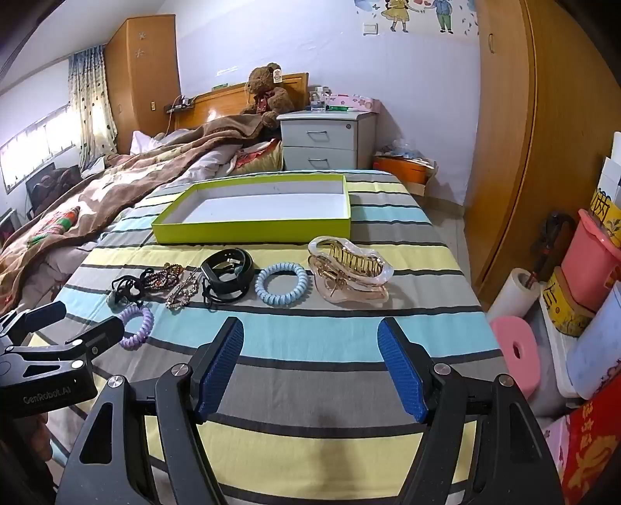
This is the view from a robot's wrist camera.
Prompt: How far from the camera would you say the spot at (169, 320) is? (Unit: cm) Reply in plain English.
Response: The depth is 20.0 cm.

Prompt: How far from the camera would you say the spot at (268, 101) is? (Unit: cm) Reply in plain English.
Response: The depth is 108.6 cm.

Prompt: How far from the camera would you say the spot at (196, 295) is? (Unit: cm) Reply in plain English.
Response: The depth is 22.7 cm.

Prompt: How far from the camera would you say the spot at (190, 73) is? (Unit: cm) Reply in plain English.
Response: The depth is 152.6 cm.

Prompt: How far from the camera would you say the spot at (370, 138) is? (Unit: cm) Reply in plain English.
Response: The depth is 116.5 cm.

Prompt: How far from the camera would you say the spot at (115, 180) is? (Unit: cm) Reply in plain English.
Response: The depth is 97.7 cm.

